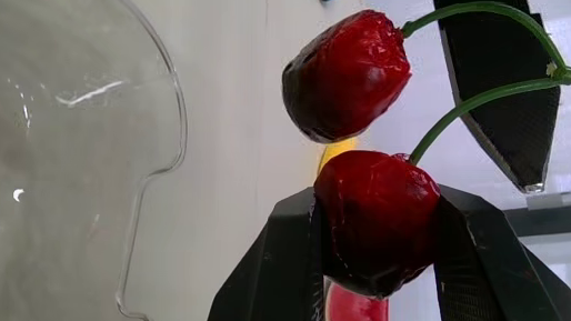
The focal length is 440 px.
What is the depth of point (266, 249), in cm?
7.2
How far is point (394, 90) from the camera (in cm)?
8.9
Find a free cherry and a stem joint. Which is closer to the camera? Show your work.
Free cherry: pixel (346, 78), depth: about 8.5 cm
Stem joint: pixel (568, 74), depth: about 11.8 cm
Comparison: 8.5 < 11.8
Answer: free cherry
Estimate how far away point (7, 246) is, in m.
0.171
